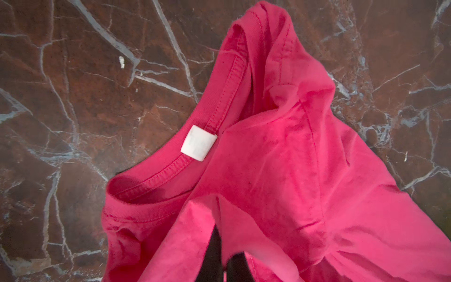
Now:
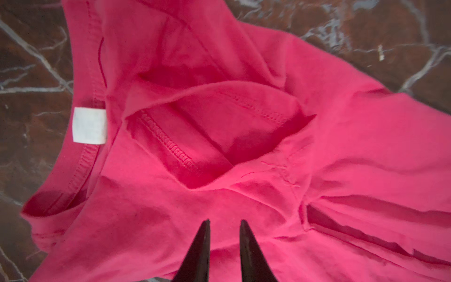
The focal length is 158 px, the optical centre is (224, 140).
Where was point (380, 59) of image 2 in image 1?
[404, 160]
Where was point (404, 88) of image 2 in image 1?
[410, 184]
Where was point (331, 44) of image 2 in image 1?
[381, 139]
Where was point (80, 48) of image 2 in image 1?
[222, 74]
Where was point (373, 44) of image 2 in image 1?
[403, 149]
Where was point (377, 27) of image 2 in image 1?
[409, 140]
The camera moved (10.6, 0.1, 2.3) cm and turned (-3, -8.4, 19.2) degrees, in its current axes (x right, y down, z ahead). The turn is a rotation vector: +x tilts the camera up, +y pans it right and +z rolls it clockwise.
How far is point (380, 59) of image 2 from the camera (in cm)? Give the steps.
Match in image 1: (404, 160)
Lens distortion: small, but non-square pixels can throw off triangulation
Depth by eye ~ 13.6 cm
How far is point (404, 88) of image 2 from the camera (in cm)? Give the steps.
Match in image 1: (410, 184)
Lens distortion: small
With the camera's turn undone = (410, 184) rotated by (3, 8.4, -19.2) degrees = (481, 102)
Shift in x = 481 - 404 = 77 px
Pixels from centre = 481 - 224 = 257 px
Depth = (focal length * move right - pixels from centre * move ahead) / shift = (158 * 10.6 - 257 * 2.3) / 77 = (1674.8 - 591.1) / 77 = 1083.7 / 77 = 14.1 cm
